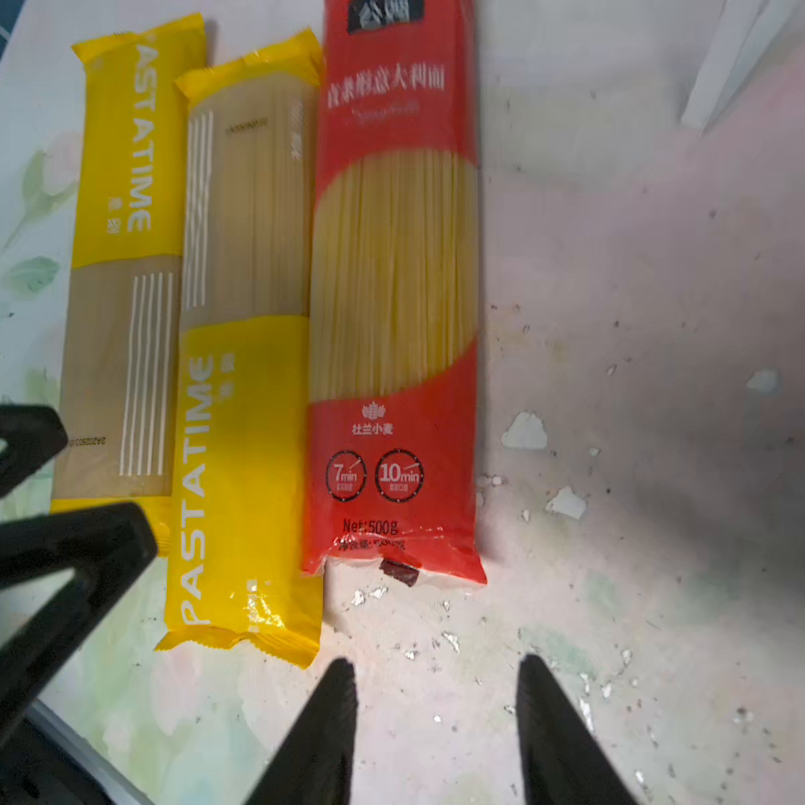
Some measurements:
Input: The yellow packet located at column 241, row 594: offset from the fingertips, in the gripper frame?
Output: left 86 millimetres / down 77 millimetres / forward 95 millimetres
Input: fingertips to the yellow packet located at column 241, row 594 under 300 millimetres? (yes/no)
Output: yes
